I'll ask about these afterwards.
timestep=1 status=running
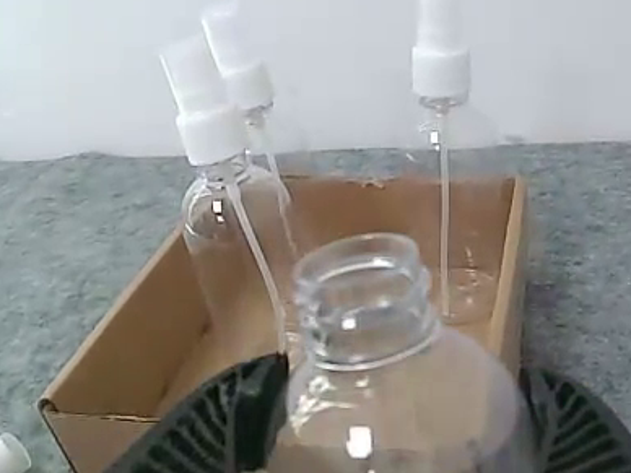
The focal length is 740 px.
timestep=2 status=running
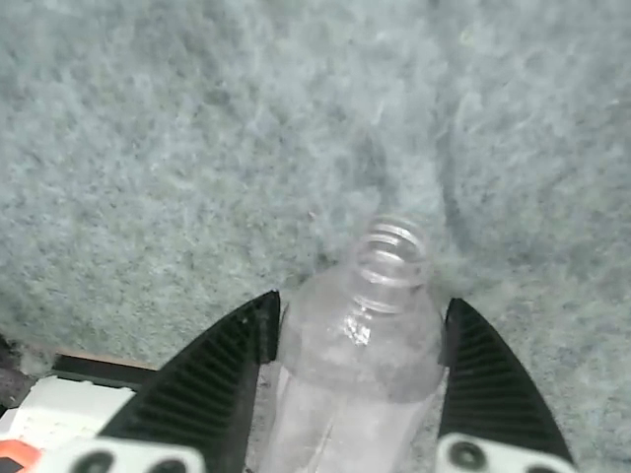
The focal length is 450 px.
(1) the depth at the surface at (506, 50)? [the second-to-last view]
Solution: Approximately 41.0 cm.
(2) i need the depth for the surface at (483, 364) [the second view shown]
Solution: Approximately 10.2 cm.
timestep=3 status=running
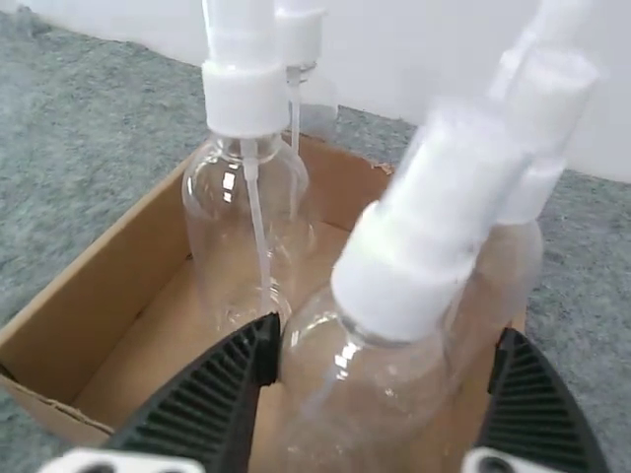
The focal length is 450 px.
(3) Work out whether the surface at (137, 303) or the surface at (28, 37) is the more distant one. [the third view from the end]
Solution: The surface at (28, 37).
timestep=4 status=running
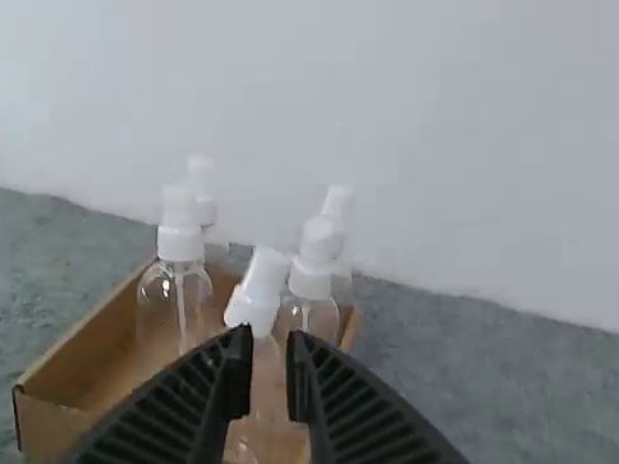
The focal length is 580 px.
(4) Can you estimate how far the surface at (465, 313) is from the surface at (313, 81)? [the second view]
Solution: Approximately 7.4 cm.
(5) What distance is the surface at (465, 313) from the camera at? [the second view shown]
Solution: Approximately 12.3 cm.
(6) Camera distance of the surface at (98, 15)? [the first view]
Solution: Approximately 47.0 cm.
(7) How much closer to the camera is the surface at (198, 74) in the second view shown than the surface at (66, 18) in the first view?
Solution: 37.6 cm.
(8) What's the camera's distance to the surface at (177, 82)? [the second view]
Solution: Approximately 10.3 cm.
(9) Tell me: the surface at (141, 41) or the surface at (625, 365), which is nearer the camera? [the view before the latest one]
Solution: The surface at (625, 365).
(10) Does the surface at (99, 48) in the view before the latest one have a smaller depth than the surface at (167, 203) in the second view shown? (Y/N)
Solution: N.
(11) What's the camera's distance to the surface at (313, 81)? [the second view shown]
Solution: Approximately 9.9 cm.
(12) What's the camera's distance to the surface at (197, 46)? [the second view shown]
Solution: Approximately 9.8 cm.
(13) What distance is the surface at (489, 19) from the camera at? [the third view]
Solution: Approximately 34.6 cm.
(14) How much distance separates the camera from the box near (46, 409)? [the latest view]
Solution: Approximately 34.9 cm.
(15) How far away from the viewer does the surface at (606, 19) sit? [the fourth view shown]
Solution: Approximately 46.4 cm.
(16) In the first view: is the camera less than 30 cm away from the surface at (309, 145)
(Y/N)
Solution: N.
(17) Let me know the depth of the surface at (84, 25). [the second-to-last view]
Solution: Approximately 46.3 cm.
